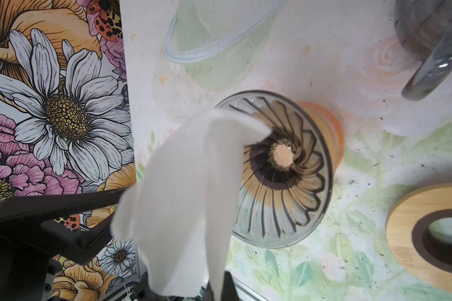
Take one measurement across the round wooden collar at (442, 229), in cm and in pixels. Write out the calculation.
Real size ~ 9.8 cm
Endpoints: (442, 184), (442, 289)
Apparent size = 289 - 184 = 105 px
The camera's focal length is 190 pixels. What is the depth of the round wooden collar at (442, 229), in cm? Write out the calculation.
Distance = focal length * real size / apparent size = 190 * 9.8 / 105 = 17.7 cm
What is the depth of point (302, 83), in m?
0.248
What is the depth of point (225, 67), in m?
0.314
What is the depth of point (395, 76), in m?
0.195
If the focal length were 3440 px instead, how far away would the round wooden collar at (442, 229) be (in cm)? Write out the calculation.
Distance = focal length * real size / apparent size = 3440 * 9.8 / 105 = 321.1 cm
